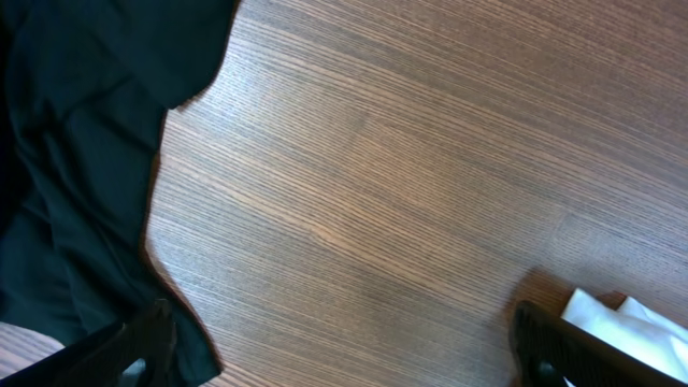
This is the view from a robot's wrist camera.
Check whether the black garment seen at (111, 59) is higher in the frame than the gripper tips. Yes
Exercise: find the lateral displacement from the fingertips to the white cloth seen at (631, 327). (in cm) Right by 22.4 centimeters
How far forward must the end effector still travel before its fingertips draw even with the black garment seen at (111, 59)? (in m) 0.177 meters
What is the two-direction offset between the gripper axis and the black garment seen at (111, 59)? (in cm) Left by 15.6 centimeters; up by 5.1 centimeters
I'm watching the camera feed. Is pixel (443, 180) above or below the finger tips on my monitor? Above
